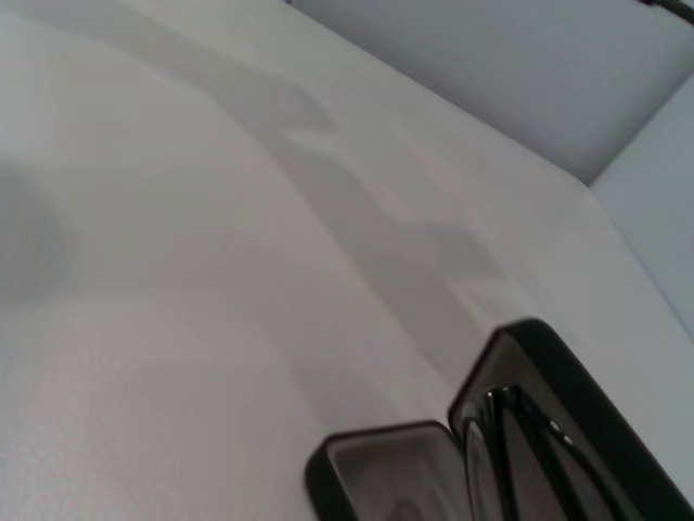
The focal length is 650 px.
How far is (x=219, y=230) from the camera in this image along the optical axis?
30.5 cm

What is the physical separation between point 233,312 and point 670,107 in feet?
1.753

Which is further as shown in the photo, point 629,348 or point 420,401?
point 629,348

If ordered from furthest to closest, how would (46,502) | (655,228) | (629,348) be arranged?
(655,228), (629,348), (46,502)

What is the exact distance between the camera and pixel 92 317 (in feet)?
0.757

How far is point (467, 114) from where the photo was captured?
0.656 metres

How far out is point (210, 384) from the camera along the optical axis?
0.239 metres

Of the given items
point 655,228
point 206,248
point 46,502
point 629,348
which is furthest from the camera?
point 655,228

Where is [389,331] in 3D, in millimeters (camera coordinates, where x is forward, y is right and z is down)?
(320, 17, 34)

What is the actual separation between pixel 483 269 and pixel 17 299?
0.282m

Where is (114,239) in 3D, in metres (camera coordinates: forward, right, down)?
(0.263, -0.095, -0.009)

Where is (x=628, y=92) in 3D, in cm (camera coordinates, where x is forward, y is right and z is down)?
(66.3, 27.4, -17.0)

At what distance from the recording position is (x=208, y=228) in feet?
0.988

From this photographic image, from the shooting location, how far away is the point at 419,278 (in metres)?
0.372

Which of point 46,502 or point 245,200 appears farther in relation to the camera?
point 245,200

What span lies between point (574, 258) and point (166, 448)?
1.304 feet

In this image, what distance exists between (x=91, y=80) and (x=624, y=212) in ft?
1.656

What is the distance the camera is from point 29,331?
213mm

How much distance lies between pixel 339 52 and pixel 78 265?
0.387 metres

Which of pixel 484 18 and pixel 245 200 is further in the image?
pixel 484 18

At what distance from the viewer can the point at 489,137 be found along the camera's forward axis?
0.649m

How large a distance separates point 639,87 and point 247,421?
0.580 meters

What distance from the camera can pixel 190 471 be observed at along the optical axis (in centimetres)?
21.0
